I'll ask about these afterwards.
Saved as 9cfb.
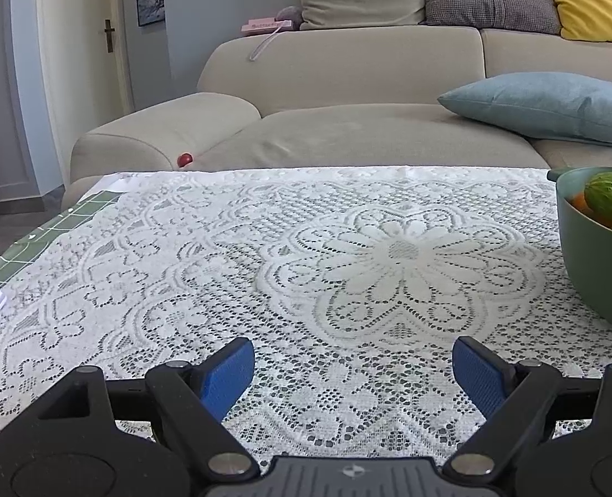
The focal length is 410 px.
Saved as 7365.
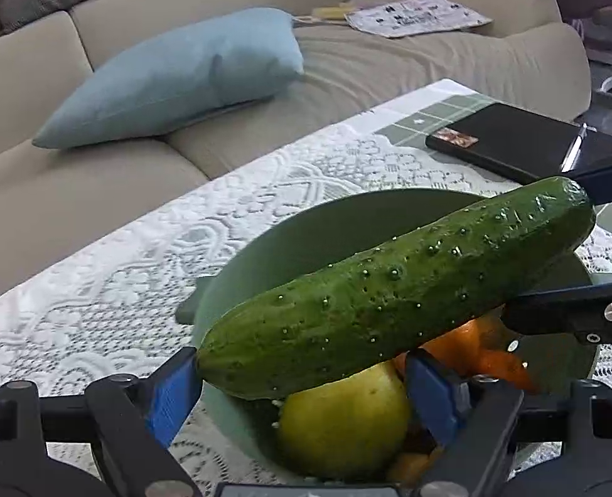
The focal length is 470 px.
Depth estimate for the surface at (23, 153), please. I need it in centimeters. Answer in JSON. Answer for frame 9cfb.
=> {"value_cm": 191.9}
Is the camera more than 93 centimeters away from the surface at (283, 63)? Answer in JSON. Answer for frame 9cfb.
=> {"value": true}
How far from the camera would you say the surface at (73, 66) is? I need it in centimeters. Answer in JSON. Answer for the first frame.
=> {"value_cm": 218.0}
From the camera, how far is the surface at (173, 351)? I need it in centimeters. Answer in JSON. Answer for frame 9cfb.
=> {"value_cm": 28.0}
